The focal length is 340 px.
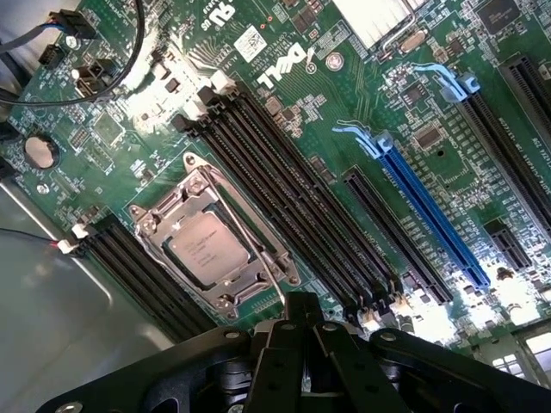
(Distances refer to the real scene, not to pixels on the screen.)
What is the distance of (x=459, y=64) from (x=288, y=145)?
85 mm

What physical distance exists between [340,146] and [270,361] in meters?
0.119

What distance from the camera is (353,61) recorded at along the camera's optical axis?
0.157 metres

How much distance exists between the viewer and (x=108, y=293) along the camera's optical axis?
24.6 centimetres

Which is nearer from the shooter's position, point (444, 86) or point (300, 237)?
point (444, 86)

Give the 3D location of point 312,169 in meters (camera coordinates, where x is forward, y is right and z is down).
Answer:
(0.181, 0.020, -0.022)

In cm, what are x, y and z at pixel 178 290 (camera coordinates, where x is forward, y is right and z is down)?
(23.5, -6.7, 5.6)

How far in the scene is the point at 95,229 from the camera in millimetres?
209

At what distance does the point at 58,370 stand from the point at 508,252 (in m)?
0.256

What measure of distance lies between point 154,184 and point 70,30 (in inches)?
3.52

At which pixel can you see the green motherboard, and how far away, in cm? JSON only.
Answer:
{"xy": [112, 129], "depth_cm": 20.1}

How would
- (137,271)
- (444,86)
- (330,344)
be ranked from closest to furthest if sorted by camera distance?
(330,344), (444,86), (137,271)

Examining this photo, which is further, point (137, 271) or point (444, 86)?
point (137, 271)

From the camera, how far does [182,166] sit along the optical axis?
0.199 m

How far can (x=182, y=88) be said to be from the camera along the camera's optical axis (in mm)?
181

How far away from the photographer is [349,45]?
155mm

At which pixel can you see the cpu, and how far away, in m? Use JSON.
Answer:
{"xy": [205, 248], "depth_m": 0.208}

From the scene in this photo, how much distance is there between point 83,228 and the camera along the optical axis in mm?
209

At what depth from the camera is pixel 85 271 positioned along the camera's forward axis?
0.242 metres
